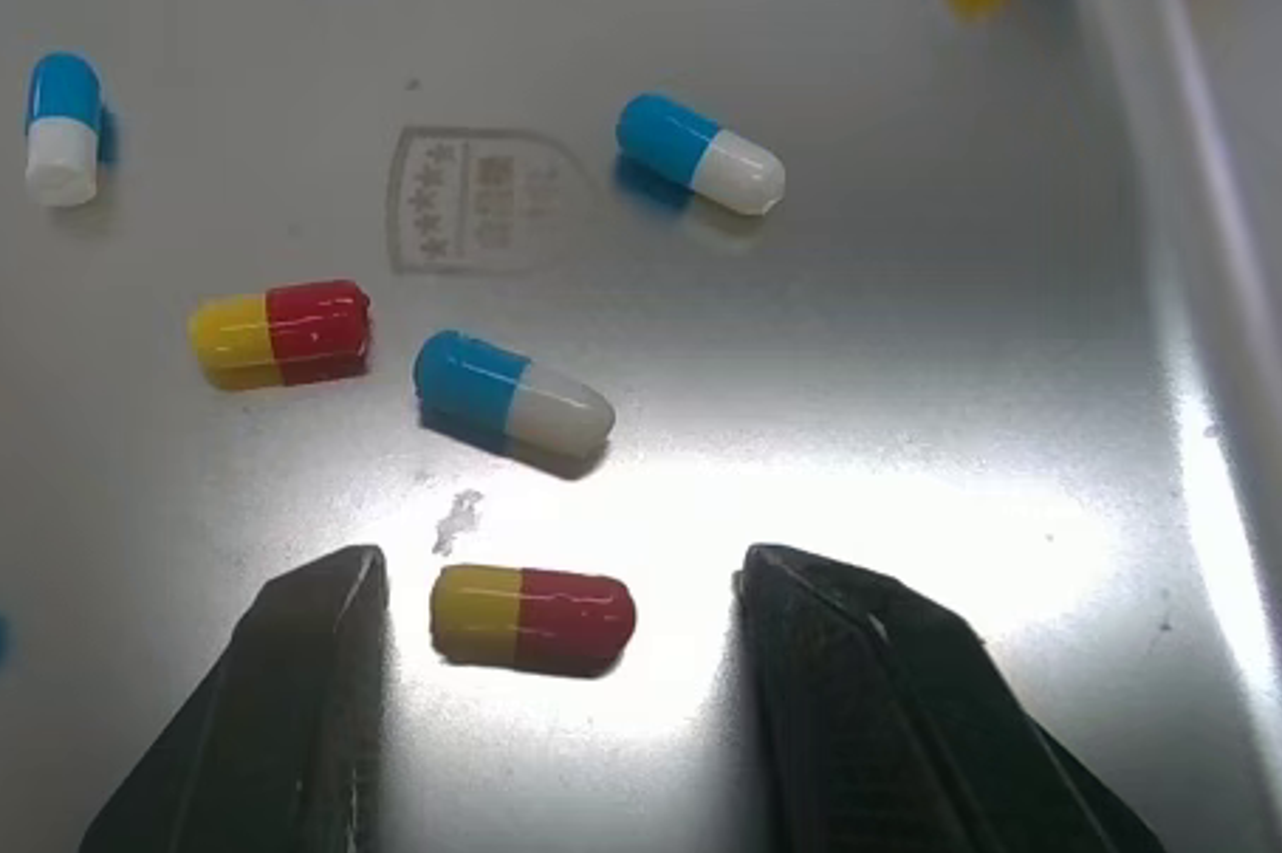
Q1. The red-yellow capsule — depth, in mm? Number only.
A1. 98

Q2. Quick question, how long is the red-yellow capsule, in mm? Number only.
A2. 18

